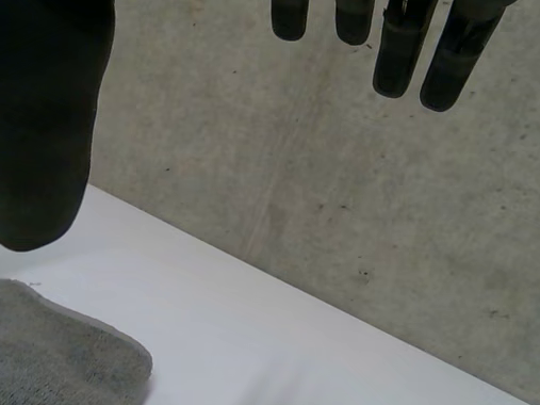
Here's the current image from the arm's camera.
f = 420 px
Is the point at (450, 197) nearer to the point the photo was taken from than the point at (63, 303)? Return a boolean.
false
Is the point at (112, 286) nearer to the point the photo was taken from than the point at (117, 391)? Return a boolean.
false
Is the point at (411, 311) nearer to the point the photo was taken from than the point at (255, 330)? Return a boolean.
false
